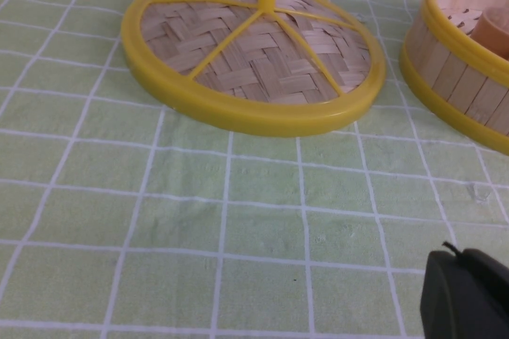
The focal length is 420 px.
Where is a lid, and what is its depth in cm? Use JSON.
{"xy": [262, 69], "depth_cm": 30.2}
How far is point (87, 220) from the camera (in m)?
0.219
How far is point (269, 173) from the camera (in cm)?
27.0
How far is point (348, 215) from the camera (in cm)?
26.0
